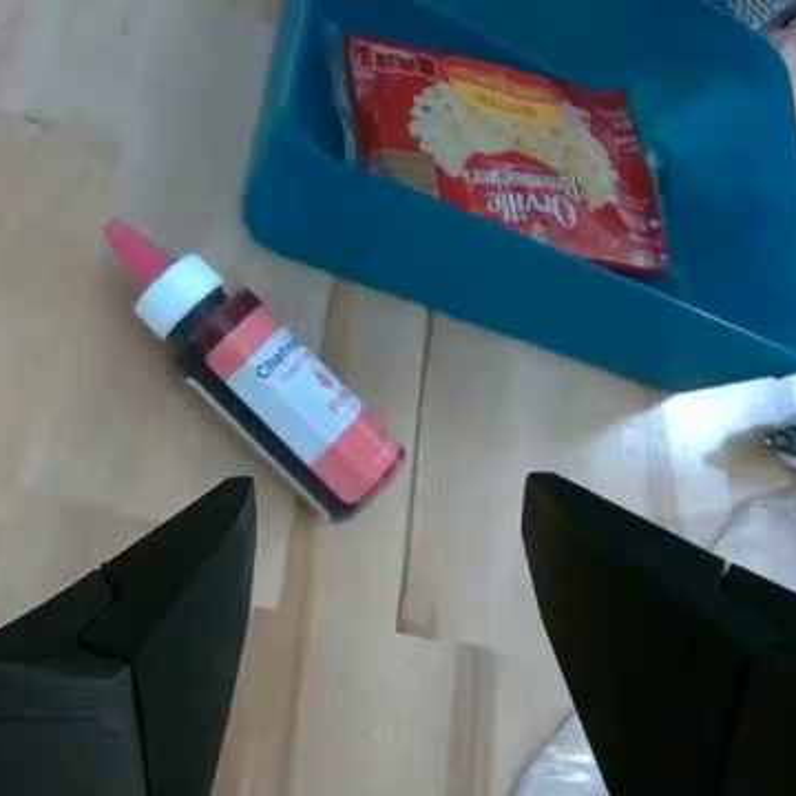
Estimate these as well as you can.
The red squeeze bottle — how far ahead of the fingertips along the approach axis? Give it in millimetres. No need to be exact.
110 mm

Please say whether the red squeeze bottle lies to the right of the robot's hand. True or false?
false

